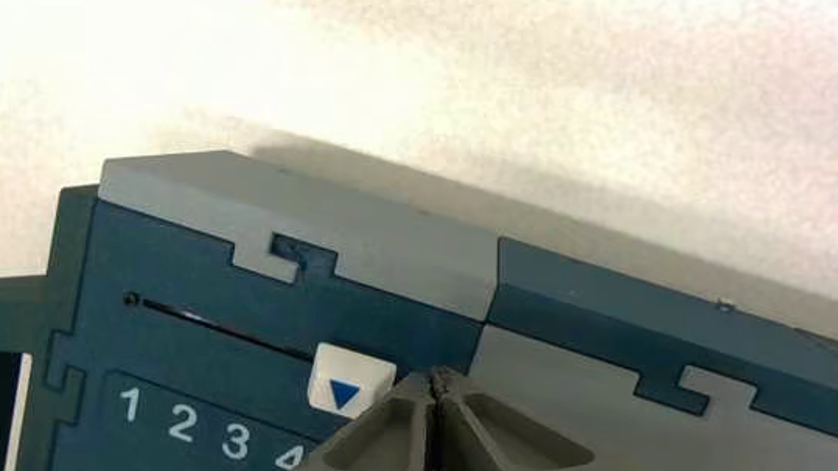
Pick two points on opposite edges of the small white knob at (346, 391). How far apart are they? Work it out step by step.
Physical span ≈ 1.4 cm
Edge pixels: (340, 414), (358, 353)
Apparent span = √((358 - 340)² + (414 - 353)²) = 64 px
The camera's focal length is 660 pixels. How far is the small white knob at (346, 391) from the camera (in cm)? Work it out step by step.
Distance = focal length × physical span / apparent span = 660 × 1.4 / 64 = 14.4 cm
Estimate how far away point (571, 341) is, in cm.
14.9
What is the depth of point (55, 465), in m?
0.18
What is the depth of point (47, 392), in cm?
17.2
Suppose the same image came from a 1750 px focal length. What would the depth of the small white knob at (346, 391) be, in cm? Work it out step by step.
Distance = focal length × physical span / apparent span = 1750 × 1.4 / 64 = 38.3 cm
